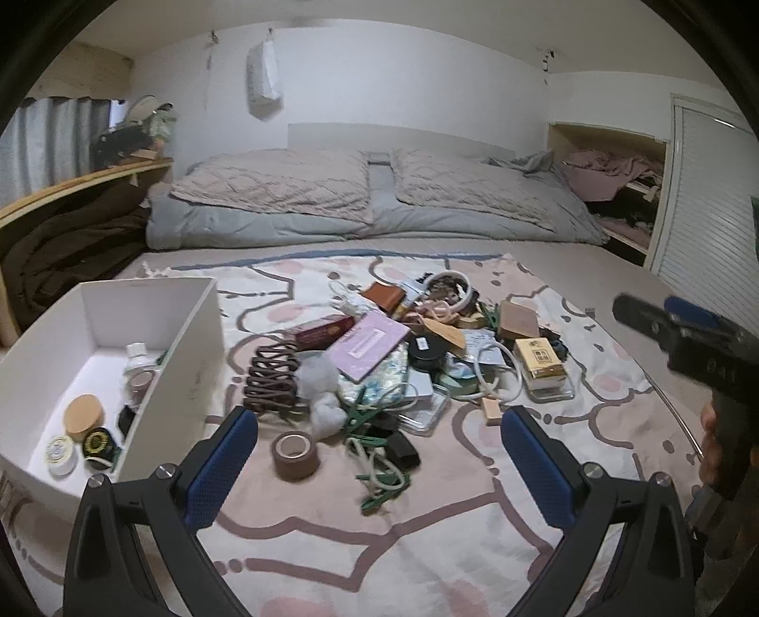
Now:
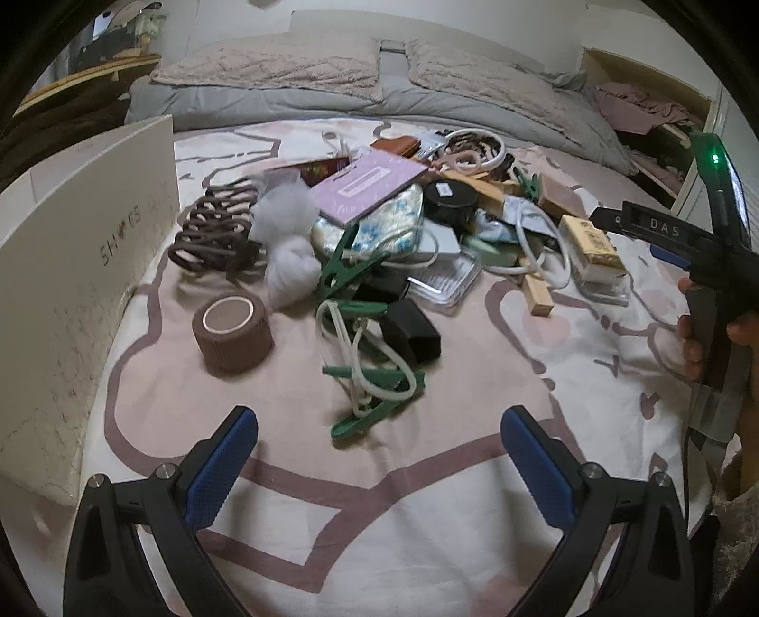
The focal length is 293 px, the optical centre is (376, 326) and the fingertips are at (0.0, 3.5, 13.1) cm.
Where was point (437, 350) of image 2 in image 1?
[417, 461]
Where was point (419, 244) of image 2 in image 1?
[405, 393]
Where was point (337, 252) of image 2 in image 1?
[354, 405]
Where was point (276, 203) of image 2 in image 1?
[312, 372]
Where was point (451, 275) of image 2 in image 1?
[428, 407]
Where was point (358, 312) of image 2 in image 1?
[370, 444]
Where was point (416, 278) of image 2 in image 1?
[404, 414]
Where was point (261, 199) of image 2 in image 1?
[300, 366]
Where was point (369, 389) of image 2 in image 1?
[379, 485]
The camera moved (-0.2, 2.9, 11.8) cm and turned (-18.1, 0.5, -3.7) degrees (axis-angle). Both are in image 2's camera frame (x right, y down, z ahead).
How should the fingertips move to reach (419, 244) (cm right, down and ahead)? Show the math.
In image 1: (405, 393)
Lens distortion: too large to triangulate
Depth ≈ 19.2 cm
Right of the camera ≈ 2.9 cm
Down from the camera ≈ -5.6 cm
From the fingertips = (right, down, depth) − fingertips = (2.9, -5.6, 19.2) − (0.0, 3.5, 13.1) = (2.9, -9.1, 6.1) cm
Would the fingertips close on that exact spot? no
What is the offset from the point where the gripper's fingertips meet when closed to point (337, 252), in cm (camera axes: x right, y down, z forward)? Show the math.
In image 1: (354, 405)
Lens distortion: too large to triangulate
Depth ≈ 16.7 cm
Right of the camera = (x − centre x) × depth / focal length = (337 − 376) × 16.7 / 293 = -2.2 cm
Down from the camera = (y − centre y) × depth / focal length = (252 − 326) × 16.7 / 293 = -4.2 cm
From the fingertips = (right, down, depth) − fingertips = (-2.2, -4.2, 16.7) − (0.0, 3.5, 13.1) = (-2.2, -7.7, 3.6) cm
Would the fingertips close on that exact spot? no
